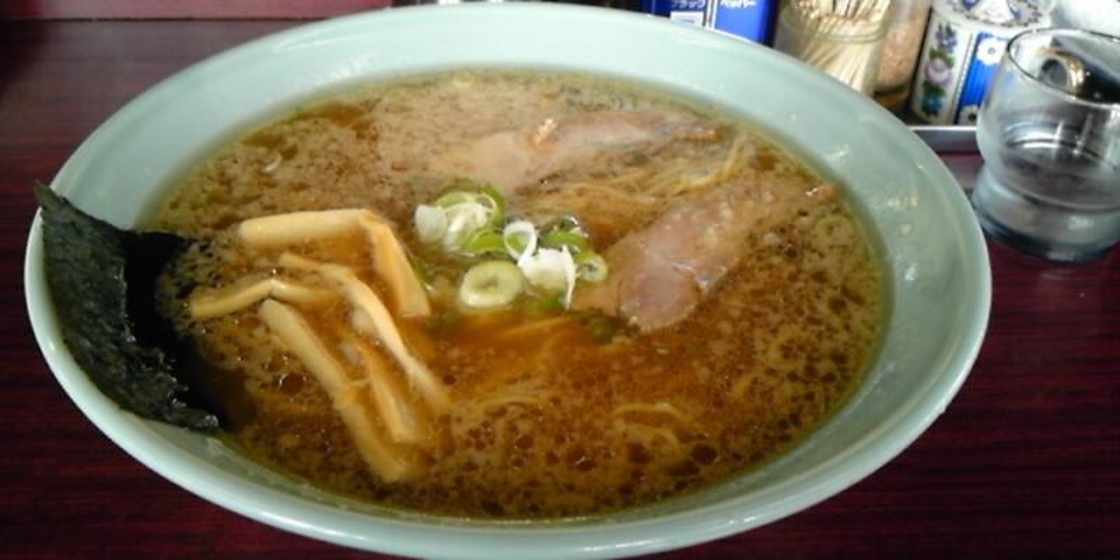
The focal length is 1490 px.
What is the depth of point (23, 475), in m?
0.315
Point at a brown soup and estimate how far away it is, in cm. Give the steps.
Location: (532, 350)
Opposite edges: (174, 272), (879, 328)
Apparent span = √((879 - 174)² + (328 - 272)²) = 707 px
Actual span ≈ 15.9 cm
Depth = focal length × actual span / apparent span = 1490 × 15.9 / 707 = 33.5 cm
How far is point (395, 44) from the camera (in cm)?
41.4
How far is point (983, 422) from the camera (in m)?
0.333
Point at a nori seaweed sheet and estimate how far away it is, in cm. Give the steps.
Location: (105, 310)
Opposite edges: (44, 186), (175, 424)
Apparent span = √((175 - 44)² + (424 - 186)²) = 272 px
Actual span ≈ 5.6 cm
Depth = focal length × actual span / apparent span = 1490 × 5.6 / 272 = 30.7 cm
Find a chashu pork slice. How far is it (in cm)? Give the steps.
Location: (566, 143)
Opposite edges: (429, 168), (714, 123)
Apparent span = √((714 - 429)² + (168 - 123)²) = 289 px
Actual span ≈ 7.6 cm
Depth = focal length × actual span / apparent span = 1490 × 7.6 / 289 = 39.2 cm
